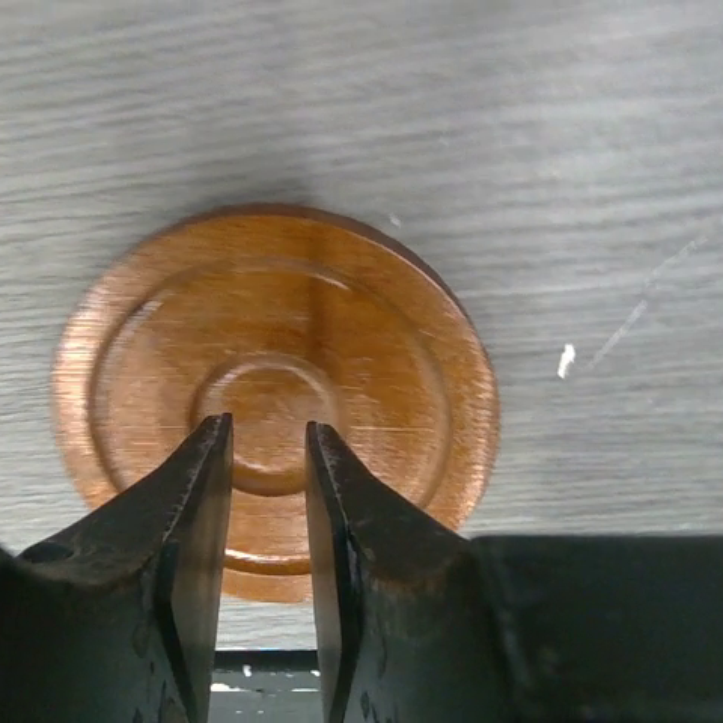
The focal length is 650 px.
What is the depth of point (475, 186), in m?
0.140
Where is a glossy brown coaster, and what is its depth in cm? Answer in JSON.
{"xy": [270, 317], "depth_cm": 14.8}
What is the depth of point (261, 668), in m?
0.210
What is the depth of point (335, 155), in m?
0.141
